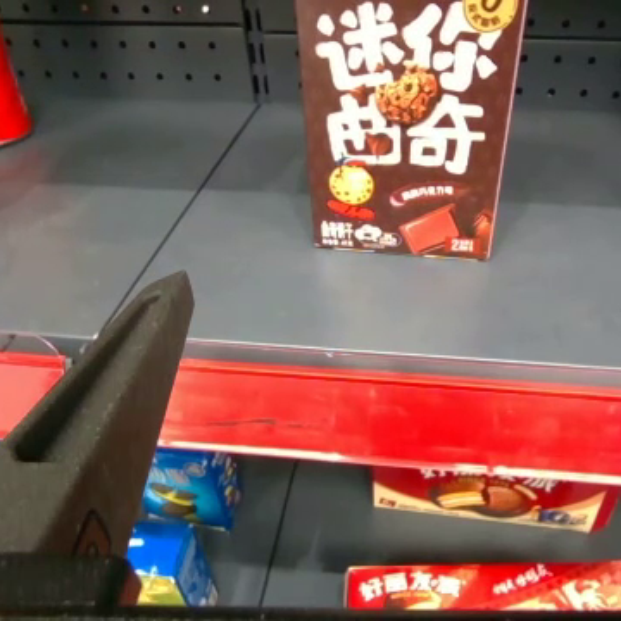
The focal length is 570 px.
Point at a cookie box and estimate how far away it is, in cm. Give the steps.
Position in the image: (407, 119)
Endpoints: (307, 129), (508, 129)
Size in the image = 508 - 307 = 201 px
Real size ≈ 9.0 cm
Depth = focal length * real size / size in the image = 570 * 9.0 / 201 = 25.5 cm
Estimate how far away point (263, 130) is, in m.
0.429
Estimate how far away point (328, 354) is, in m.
0.245
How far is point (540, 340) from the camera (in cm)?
25.2
